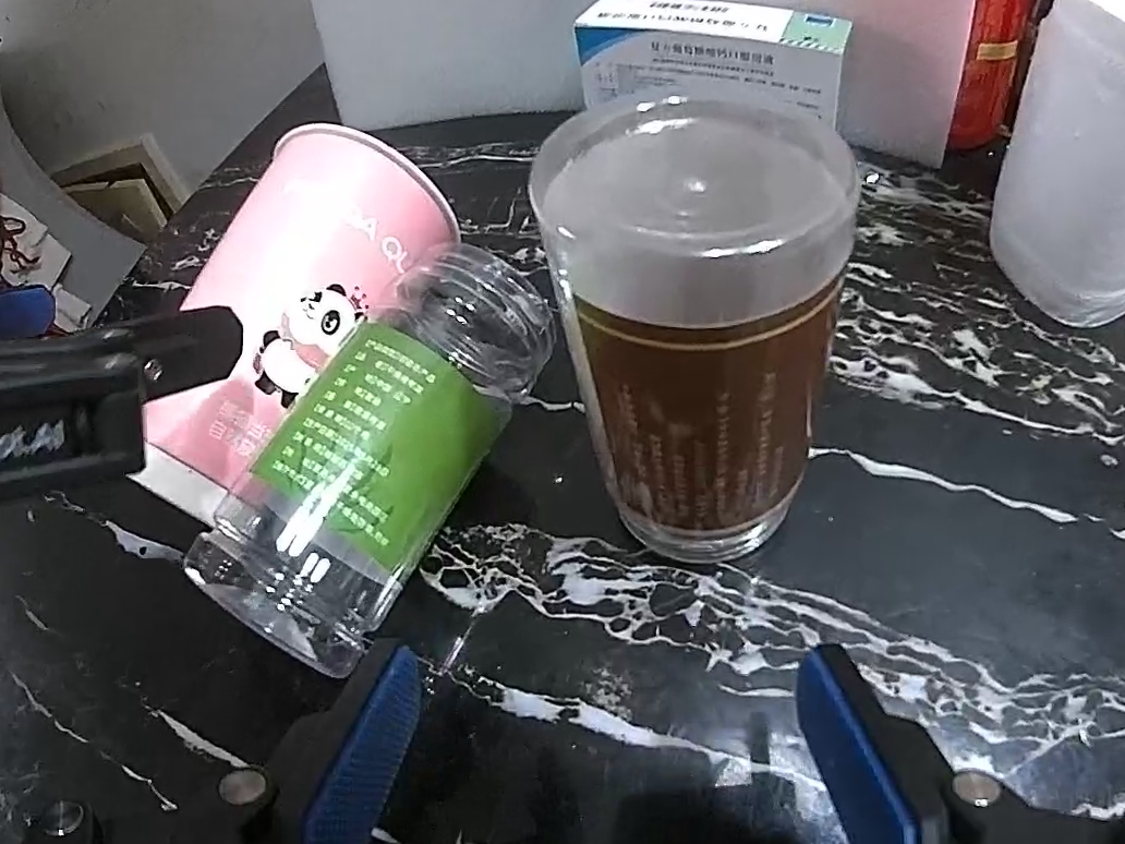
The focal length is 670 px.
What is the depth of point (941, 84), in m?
0.241
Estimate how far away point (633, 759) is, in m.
0.171
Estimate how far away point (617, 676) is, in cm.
18.4
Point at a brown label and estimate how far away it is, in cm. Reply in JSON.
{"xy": [704, 413], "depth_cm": 12.7}
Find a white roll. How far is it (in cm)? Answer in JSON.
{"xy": [1110, 79], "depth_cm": 14.3}
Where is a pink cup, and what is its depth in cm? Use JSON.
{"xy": [340, 212], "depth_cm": 19.9}
